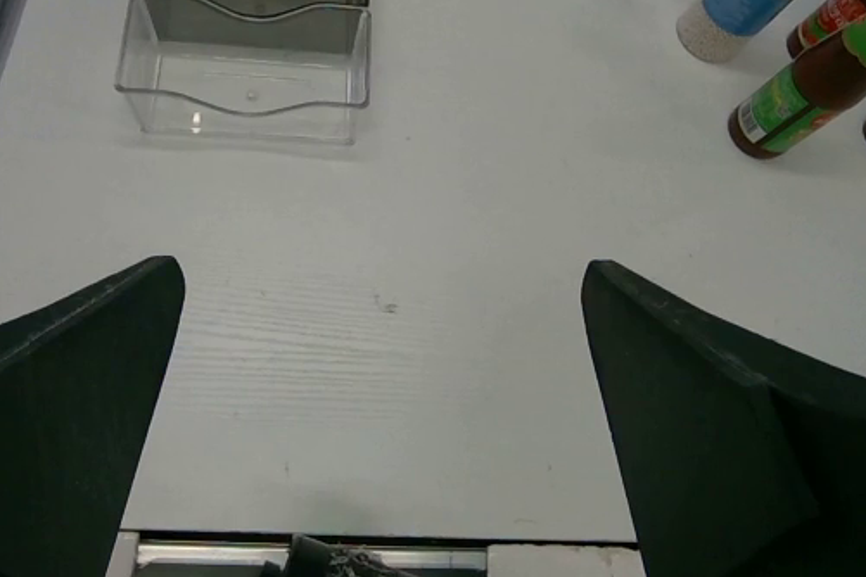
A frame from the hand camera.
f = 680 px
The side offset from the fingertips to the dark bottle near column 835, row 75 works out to 295 mm right.
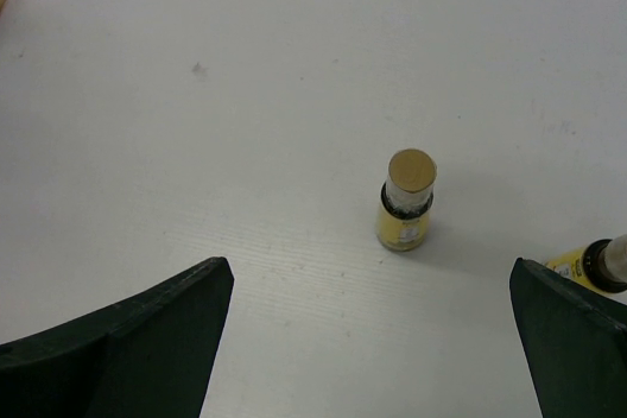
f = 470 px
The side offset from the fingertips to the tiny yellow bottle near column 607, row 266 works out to 147 mm right.
